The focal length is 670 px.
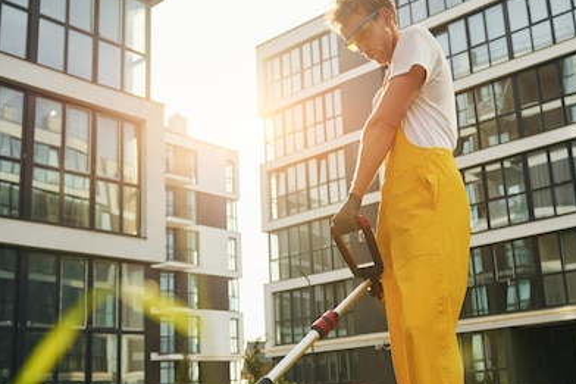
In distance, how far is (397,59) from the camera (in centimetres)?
306

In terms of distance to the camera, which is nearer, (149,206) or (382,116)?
(382,116)

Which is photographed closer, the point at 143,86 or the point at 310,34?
the point at 143,86

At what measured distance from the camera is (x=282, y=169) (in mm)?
34505

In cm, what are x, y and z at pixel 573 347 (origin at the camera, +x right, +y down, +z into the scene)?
(1046, 569, 2346)

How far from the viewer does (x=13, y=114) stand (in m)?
16.4

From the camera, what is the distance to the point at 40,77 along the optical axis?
1686cm

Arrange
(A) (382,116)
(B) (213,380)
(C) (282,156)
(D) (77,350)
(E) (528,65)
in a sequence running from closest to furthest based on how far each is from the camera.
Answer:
(A) (382,116) → (D) (77,350) → (E) (528,65) → (C) (282,156) → (B) (213,380)

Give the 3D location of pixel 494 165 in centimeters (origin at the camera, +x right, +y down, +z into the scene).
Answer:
(777, -100, 2467)

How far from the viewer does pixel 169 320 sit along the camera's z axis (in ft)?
150

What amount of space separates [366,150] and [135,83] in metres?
17.1

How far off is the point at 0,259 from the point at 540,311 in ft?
54.7

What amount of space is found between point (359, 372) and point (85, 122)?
55.9 feet

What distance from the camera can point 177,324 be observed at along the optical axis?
45405 mm

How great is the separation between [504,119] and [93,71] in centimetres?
1480

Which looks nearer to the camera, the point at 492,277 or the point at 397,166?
the point at 397,166

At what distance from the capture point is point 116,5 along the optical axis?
1931cm

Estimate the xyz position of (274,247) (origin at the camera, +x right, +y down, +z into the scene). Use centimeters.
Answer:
(-69, 286, 3408)

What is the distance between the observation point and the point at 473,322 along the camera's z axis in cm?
2397

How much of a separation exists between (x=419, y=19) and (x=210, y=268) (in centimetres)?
2631

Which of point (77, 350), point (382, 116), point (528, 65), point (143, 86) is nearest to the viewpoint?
point (382, 116)

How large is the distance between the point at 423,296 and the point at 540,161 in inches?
879

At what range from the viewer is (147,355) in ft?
58.5
